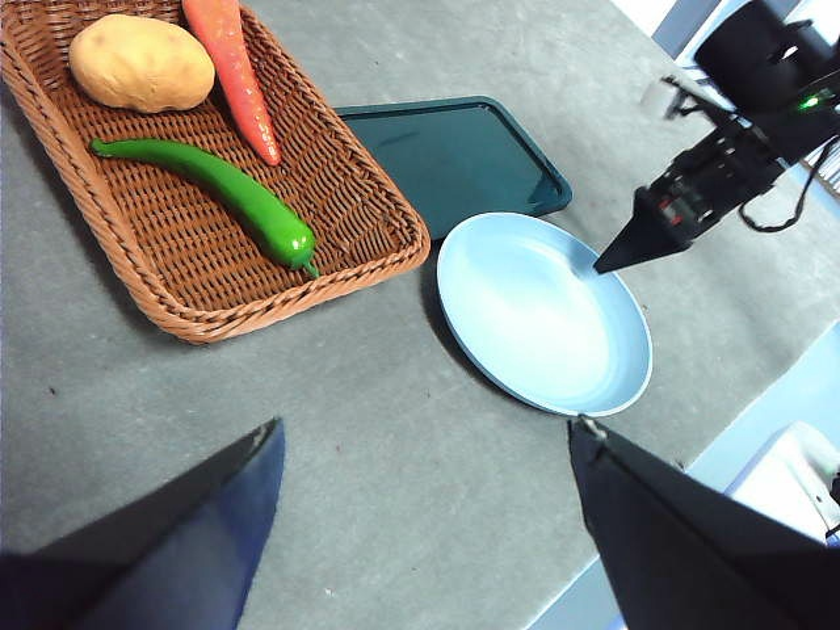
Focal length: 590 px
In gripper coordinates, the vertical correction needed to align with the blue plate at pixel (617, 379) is 15cm down.
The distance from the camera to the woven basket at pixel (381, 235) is 44cm.
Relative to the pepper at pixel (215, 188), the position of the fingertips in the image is lower.
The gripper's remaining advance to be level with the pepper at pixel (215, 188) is 29cm.
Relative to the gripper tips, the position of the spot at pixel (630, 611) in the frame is lower.
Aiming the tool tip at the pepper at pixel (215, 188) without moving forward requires 14cm to the left and 1cm up.
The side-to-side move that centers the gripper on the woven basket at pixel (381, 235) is 4cm to the left.
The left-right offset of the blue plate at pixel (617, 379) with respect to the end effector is 15cm to the right.
